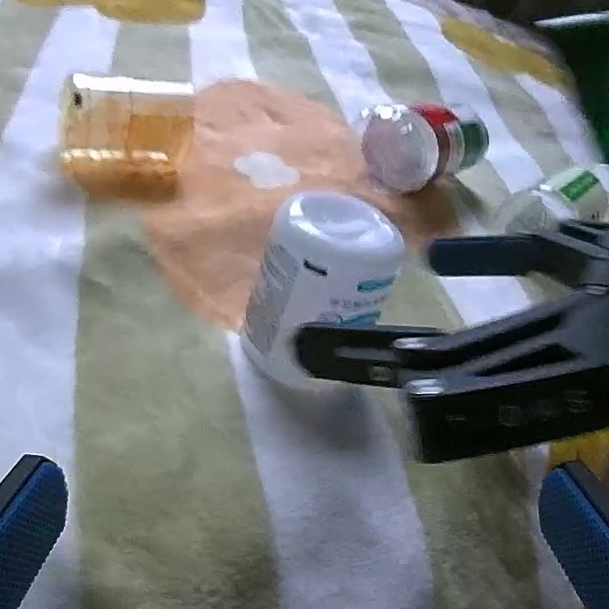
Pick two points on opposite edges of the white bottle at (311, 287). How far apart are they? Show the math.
Actual size ≈ 5.4 cm
Endpoints: (261, 271), (380, 311)
Apparent size = √((380 - 261)² + (311 - 271)²) = 126 px
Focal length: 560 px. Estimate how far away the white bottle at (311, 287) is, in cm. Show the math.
Depth = focal length · actual size / apparent size = 560 · 5.4 / 126 = 24.0 cm
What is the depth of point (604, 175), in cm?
57.6
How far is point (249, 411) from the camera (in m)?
0.24
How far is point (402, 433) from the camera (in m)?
0.25
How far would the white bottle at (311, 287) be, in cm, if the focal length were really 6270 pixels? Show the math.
Depth = focal length · actual size / apparent size = 6270 · 5.4 / 126 = 268.7 cm
